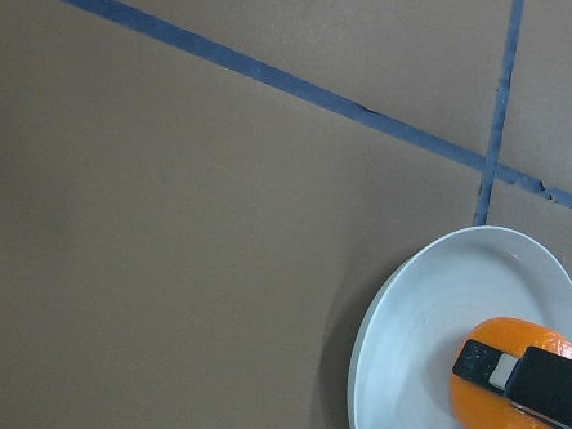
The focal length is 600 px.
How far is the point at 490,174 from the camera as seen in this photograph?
1.252ft

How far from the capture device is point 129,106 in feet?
0.91

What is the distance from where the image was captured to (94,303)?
26.7 centimetres

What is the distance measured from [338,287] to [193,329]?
84 millimetres

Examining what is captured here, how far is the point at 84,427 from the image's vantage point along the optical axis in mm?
262

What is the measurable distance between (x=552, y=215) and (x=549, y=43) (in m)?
0.12

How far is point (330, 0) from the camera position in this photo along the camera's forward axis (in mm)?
330

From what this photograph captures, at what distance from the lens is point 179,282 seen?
0.936 feet

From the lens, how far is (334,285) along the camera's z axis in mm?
326

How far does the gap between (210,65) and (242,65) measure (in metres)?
0.02

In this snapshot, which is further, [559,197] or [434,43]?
[559,197]

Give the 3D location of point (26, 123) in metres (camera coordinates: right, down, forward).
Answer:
(-0.111, -0.039, 0.257)

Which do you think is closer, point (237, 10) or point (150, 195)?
point (150, 195)

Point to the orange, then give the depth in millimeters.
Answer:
(499,420), 321 millimeters

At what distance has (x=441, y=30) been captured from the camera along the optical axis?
1.202 ft

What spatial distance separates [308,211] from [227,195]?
4.7cm

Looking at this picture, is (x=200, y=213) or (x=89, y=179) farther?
(x=200, y=213)

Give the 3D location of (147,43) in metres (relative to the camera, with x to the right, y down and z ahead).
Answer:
(-0.065, -0.080, 0.283)
